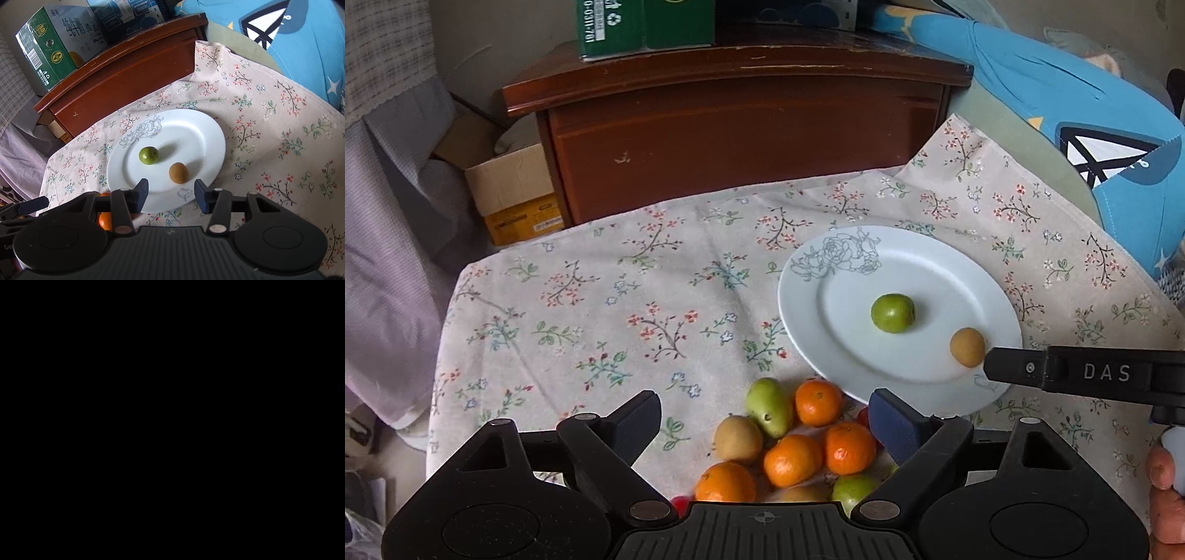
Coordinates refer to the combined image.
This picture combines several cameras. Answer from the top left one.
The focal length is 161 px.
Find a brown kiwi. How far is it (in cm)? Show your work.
Pixel: (178, 173)
Edges: (174, 163), (183, 183)
Apparent size = √((183 - 174)² + (183 - 163)²) = 22 px
Actual size ≈ 2.9 cm
Distance from the camera = focal length · actual size / apparent size = 161 · 2.9 / 22 = 21.2 cm
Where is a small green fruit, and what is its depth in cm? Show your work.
Pixel: (149, 155)
Edges: (138, 155), (159, 155)
Apparent size = 159 - 138 = 21 px
Actual size ≈ 3.2 cm
Distance from the camera = focal length · actual size / apparent size = 161 · 3.2 / 21 = 24.5 cm
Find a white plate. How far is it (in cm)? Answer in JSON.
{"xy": [194, 128], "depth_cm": 26.9}
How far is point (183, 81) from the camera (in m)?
0.367
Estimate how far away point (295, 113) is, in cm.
15.9
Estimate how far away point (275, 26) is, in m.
0.119
